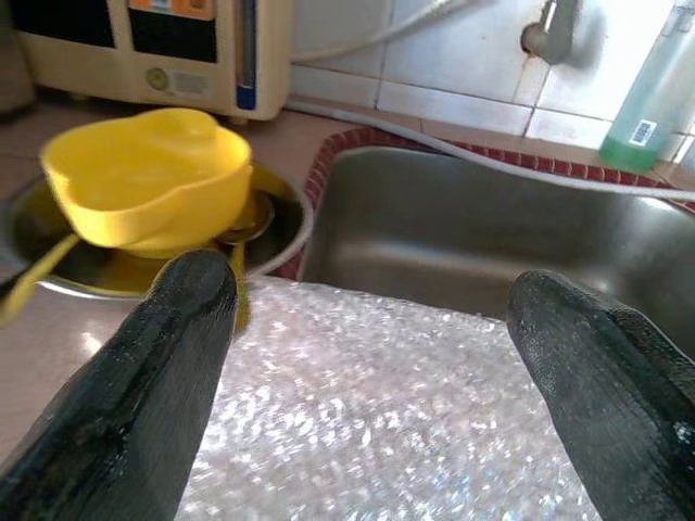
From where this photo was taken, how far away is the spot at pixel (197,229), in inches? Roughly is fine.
9 in
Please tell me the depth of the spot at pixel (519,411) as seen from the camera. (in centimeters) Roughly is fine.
17 cm
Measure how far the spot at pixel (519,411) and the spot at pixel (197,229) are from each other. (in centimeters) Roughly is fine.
18 cm
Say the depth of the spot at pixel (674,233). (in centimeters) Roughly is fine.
47 cm
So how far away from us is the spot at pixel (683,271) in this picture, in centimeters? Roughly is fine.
46 cm
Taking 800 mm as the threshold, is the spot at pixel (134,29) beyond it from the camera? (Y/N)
N
